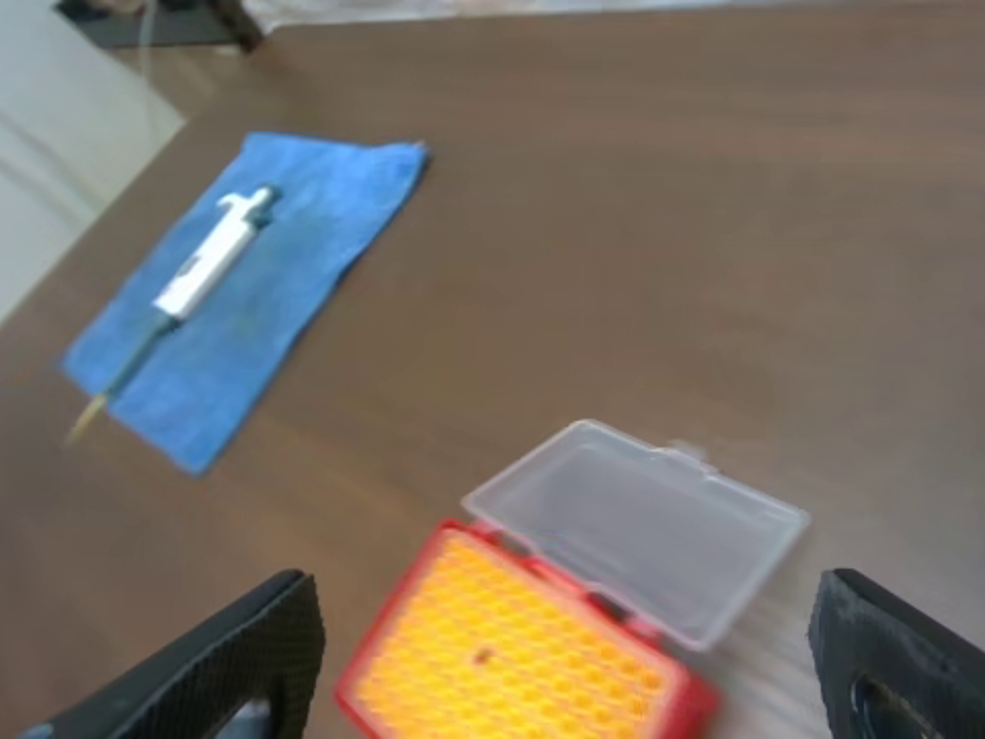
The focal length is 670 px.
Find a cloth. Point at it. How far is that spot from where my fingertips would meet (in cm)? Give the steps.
Where the fingertips would meet: at (567, 611), depth ≈ 9.7 cm
Cloth: at (187, 399), depth ≈ 52.5 cm
Ahead = object depth - fingertip depth = 52.5 - 9.7 = 42.8 cm
Right of the fingertips ≈ -29.6 cm
Down from the fingertips ≈ -1.4 cm
Straight-line distance = √(ahead² + right² + down²) = √(42.8² + (-29.6)² + (-1.4)²) = 52.1 cm
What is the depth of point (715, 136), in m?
0.435
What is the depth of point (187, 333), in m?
0.573
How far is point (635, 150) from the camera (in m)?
0.461
